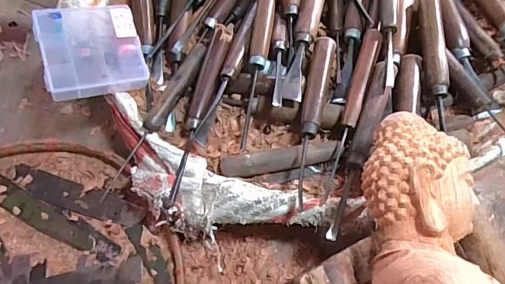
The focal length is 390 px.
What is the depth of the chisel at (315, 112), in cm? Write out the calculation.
Edges: (333, 40), (298, 209)
True size ≈ 15.6 cm
Size in pixels = sqrt((333 - 298)^2 + (209 - 40)^2) = 173 px
Depth = focal length * true size / size in pixels = 390 * 15.6 / 173 = 35.2 cm
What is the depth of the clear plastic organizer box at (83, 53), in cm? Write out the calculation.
Edges: (39, 51), (142, 51)
True size ≈ 9.5 cm
Size in pixels = 142 - 39 = 103 px
Depth = focal length * true size / size in pixels = 390 * 9.5 / 103 = 36.0 cm
